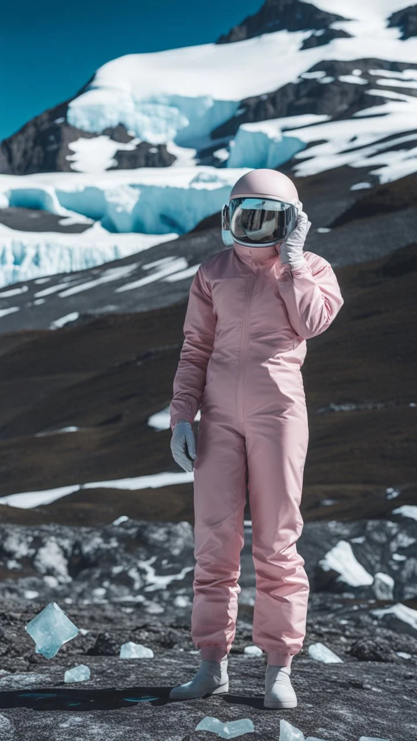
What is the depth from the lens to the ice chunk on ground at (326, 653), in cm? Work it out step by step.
Edges: (312, 644), (336, 663)
Physical span across the view ~ 23.2 cm
Span in the image = sqrt((336 - 312)**2 + (663 - 644)**2) = 31 px
Focal length ~ 900 px
Depth = focal length * physical span / span in the image = 900 * 23.2 / 31 = 673.5 cm
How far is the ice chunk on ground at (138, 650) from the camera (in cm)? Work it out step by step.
Edges: (119, 653), (153, 652)
Physical span across the view ~ 23.5 cm
Span in the image = sqrt((153 - 119)**2 + (653 - 652)**2) = 34 px
Depth = focal length * physical span / span in the image = 900 * 23.5 / 34 = 622.1 cm
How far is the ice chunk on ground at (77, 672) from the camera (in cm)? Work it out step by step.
Edges: (63, 676), (90, 672)
Physical span across the view ~ 15.5 cm
Span in the image = sqrt((90 - 63)**2 + (676 - 672)**2) = 27 px
Depth = focal length * physical span / span in the image = 900 * 15.5 / 27 = 516.7 cm
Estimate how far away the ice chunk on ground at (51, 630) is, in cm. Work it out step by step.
Edges: (35, 652), (71, 620)
Physical span across the view ~ 25.9 cm
Span in the image = sqrt((71 - 35)**2 + (652 - 620)**2) = 48 px
Depth = focal length * physical span / span in the image = 900 * 25.9 / 48 = 485.6 cm
